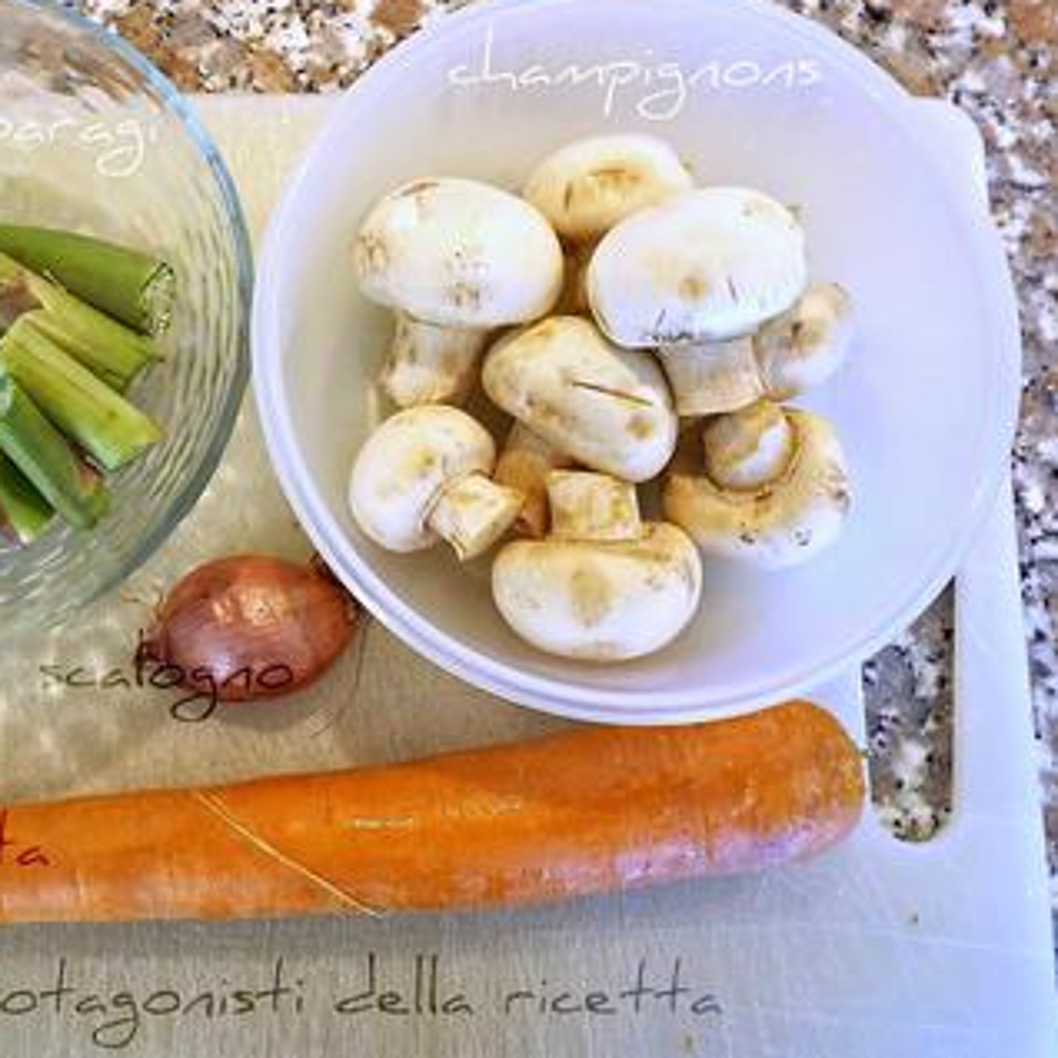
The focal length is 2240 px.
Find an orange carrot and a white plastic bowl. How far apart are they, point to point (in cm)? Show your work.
Orange carrot: at (357, 833), depth ≈ 41.5 cm
White plastic bowl: at (726, 138), depth ≈ 43.3 cm
Gap across the image ≈ 15.0 cm
Depth gap = 43.3 - 41.5 = 1.8 cm
Distance = √(gap across the image² + depth gap²) = √(15.0² + 1.8²) = 15.1 cm
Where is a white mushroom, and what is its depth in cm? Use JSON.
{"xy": [700, 287], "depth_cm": 38.1}
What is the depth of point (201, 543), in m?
0.433
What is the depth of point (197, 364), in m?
0.424
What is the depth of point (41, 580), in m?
0.416
